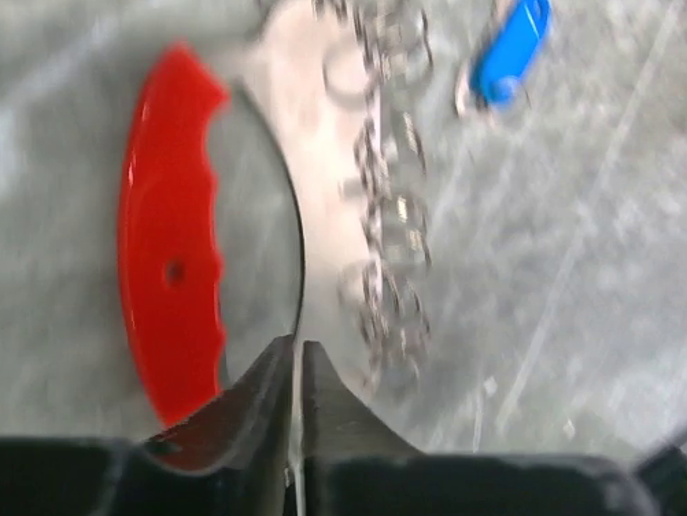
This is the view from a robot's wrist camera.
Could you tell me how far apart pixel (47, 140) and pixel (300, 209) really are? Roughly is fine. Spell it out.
eight centimetres
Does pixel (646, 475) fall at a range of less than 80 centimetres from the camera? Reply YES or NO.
YES
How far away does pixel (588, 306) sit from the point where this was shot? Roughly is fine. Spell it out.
thirty-one centimetres
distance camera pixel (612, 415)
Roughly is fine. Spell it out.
thirty-eight centimetres
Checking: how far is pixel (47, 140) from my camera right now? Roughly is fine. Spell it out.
thirteen centimetres
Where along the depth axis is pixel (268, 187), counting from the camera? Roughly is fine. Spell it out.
seventeen centimetres
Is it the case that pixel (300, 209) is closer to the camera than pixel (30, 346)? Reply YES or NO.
NO
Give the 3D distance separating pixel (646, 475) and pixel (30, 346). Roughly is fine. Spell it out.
forty-nine centimetres
